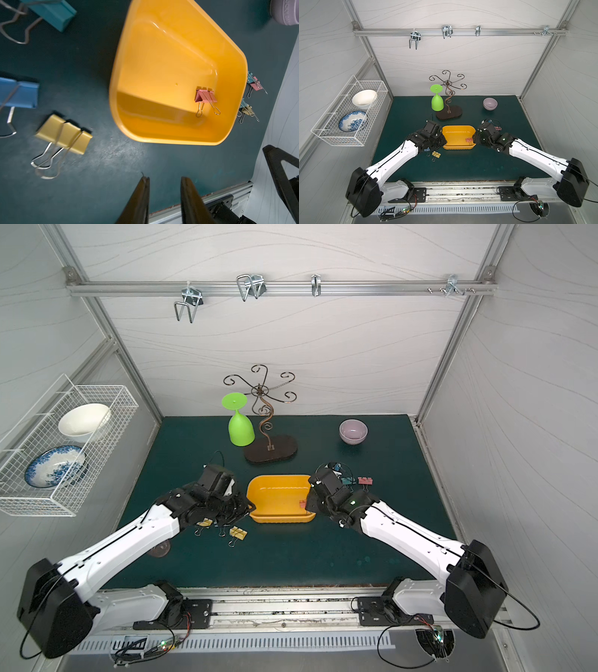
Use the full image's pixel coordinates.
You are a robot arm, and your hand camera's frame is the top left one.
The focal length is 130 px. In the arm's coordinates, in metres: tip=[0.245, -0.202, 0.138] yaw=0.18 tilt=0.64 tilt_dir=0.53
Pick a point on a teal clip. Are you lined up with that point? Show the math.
Teal clip: pixel (51, 12)
Spot straight below the gripper: (118, 127)
Gap right in the image ≈ -0.053 m
Gap up in the image ≈ 0.127 m
Image right, in the arm's axes = (cos(yaw), sin(yaw)) = (cos(0.18), sin(0.18)) = (0.984, 0.179)
Image up, in the arm's axes = (-sin(yaw), cos(yaw)) = (-0.179, 0.984)
Move = gap right × image right + gap up × image up = -0.053 × (0.984, 0.179) + 0.127 × (-0.179, 0.984) = (-0.075, 0.115) m
Goal = tip + move = (0.245, -0.202) + (-0.075, 0.115) = (0.170, -0.087) m
Length of the move = √((-0.075)² + 0.115²) = 0.137 m
Lined up (within 0.02 m)? 0.137 ≥ 0.02, so no
